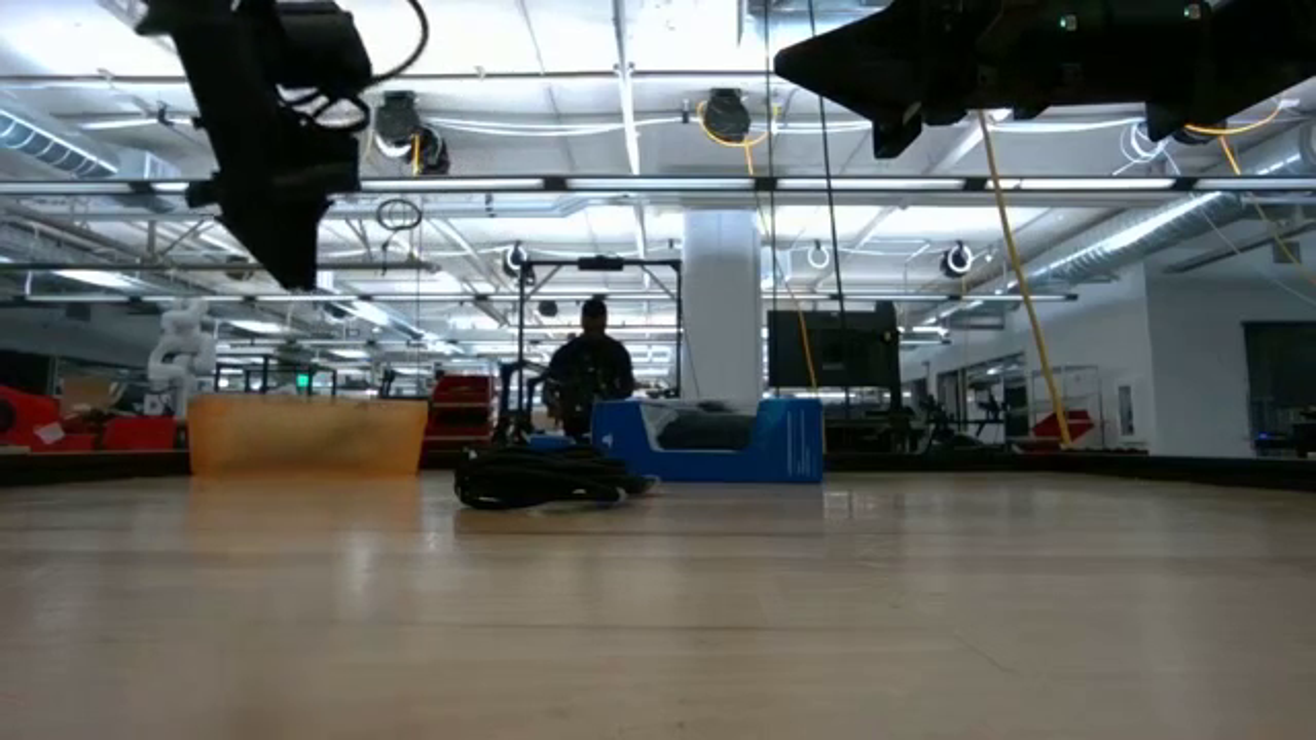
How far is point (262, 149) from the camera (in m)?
0.517
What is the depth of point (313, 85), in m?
0.553
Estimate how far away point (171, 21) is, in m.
0.473
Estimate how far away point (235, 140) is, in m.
0.509
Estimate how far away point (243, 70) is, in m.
0.500
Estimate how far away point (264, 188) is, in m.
0.488
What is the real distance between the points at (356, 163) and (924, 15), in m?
0.468
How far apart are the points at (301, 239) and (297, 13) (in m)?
0.183
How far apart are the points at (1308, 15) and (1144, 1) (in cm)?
7.5
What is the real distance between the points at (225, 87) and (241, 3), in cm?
7.4
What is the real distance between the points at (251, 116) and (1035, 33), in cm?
52.5
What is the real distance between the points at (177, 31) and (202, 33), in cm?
1.9
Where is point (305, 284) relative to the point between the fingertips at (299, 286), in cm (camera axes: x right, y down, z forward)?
1.3, 0.0, -1.5
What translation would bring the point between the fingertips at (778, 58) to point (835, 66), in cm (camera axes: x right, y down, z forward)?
2.7, 1.1, -1.4
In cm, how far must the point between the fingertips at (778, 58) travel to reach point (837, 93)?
3.8
